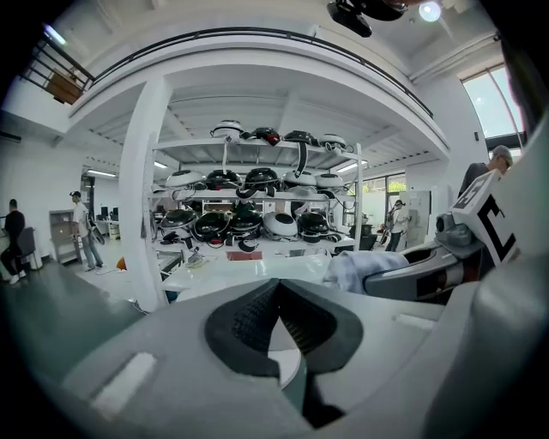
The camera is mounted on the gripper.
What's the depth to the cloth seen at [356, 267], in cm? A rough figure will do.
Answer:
approximately 13 centimeters
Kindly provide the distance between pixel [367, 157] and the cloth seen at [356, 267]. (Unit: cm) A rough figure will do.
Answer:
approximately 420 centimeters
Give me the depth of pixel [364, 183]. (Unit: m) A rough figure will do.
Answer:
approximately 4.33 meters
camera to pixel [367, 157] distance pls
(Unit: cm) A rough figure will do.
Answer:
approximately 302 centimeters
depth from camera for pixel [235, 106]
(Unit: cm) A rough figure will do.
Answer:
approximately 155 centimeters
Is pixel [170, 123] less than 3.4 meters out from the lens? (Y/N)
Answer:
Y
